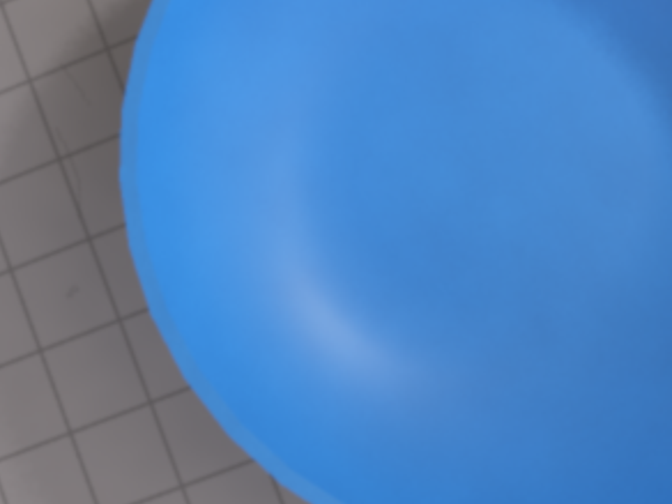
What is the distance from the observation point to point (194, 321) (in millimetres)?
183

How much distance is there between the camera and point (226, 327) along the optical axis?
0.621 feet

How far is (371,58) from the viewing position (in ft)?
0.670

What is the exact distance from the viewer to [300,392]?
19.3 cm
